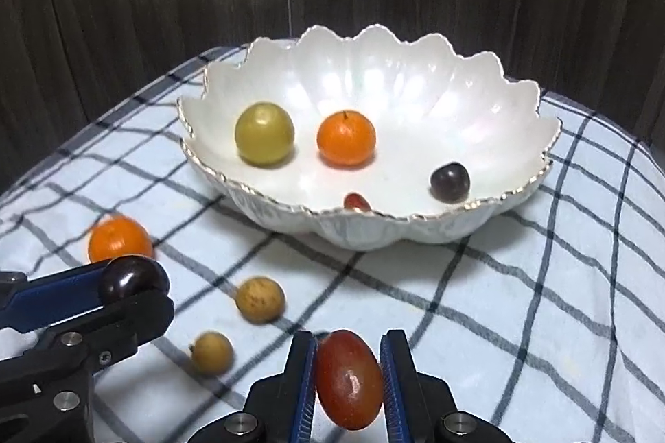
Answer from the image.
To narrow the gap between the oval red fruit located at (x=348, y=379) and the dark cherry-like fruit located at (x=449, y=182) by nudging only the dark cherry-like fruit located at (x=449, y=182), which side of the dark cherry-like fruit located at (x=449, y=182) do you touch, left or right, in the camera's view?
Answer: Right
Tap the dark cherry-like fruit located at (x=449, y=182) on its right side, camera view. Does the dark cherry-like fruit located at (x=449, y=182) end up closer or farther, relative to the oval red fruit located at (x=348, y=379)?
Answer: Closer
